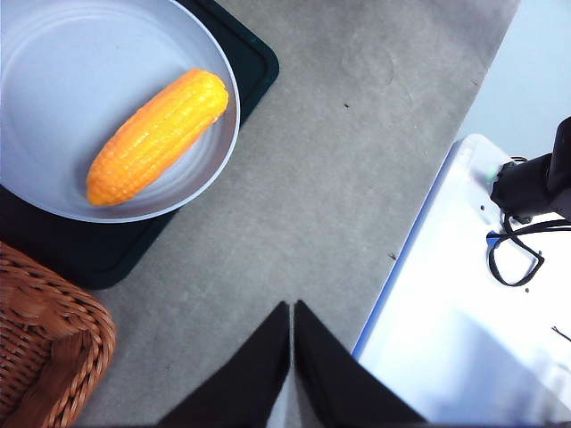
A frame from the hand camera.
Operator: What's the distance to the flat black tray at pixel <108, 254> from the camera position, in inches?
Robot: I'd estimate 12.6 inches.
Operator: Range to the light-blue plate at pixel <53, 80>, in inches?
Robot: It's 12.7 inches away.
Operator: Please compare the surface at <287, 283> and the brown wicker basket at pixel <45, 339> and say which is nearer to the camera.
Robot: Going with the brown wicker basket at pixel <45, 339>.
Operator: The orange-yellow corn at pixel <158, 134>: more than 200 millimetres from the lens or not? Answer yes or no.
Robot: Yes
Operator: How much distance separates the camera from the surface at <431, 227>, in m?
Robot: 0.438 metres from the camera.
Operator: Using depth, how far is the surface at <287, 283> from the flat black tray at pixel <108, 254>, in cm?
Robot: About 15.3 centimetres, straight-line.
